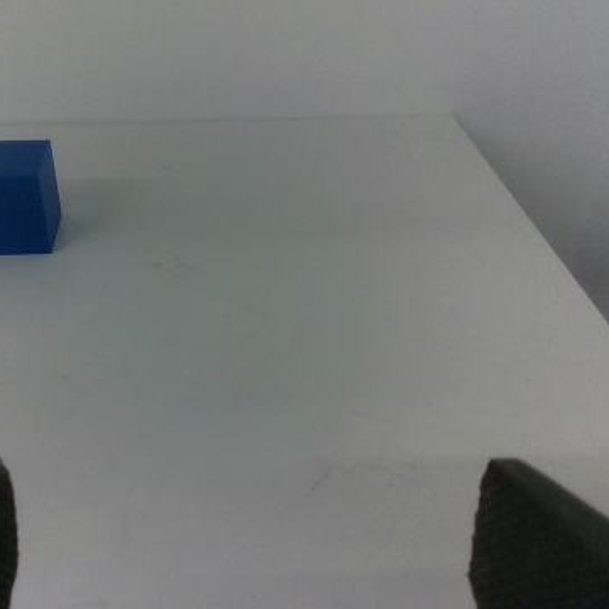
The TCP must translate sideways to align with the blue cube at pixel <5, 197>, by 5in left.
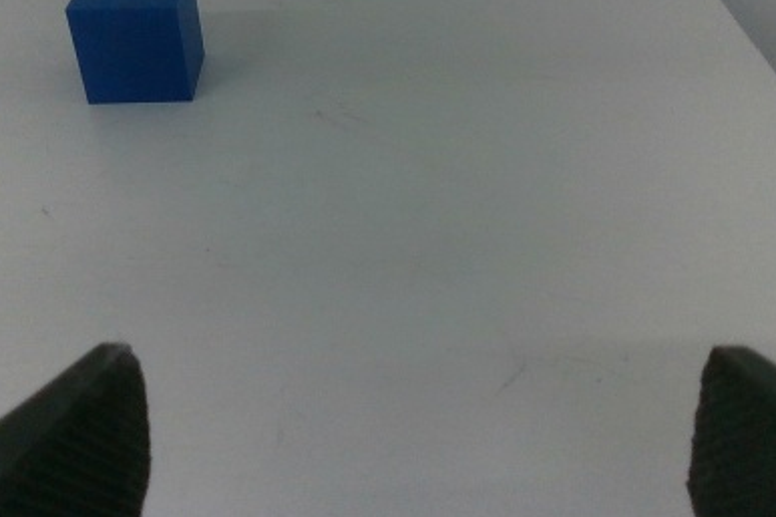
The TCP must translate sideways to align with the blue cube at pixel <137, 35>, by 5in left.
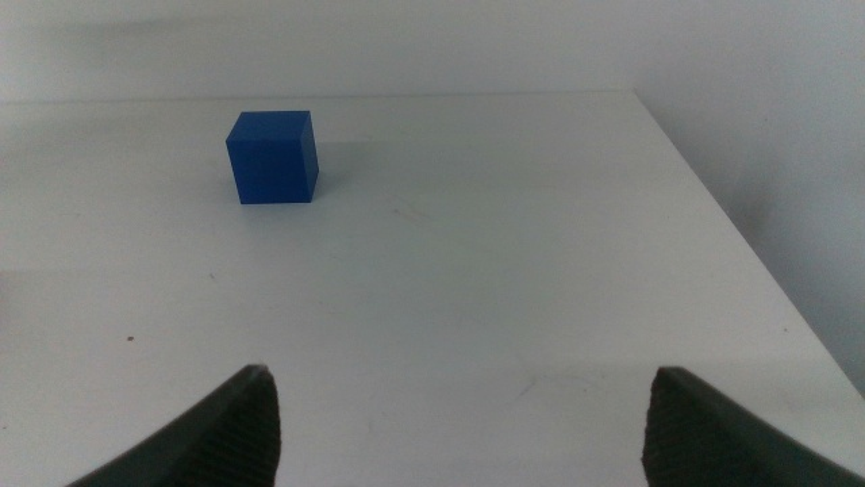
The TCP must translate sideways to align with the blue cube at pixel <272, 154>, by 5in left.
